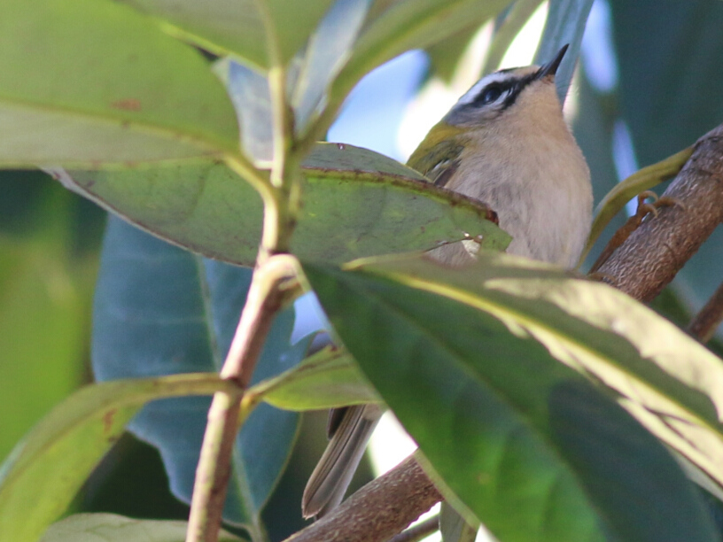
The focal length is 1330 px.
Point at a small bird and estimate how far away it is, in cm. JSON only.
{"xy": [501, 176], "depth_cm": 22.3}
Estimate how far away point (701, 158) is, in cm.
16.8
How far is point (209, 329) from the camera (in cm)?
18.6
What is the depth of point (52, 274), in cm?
21.4
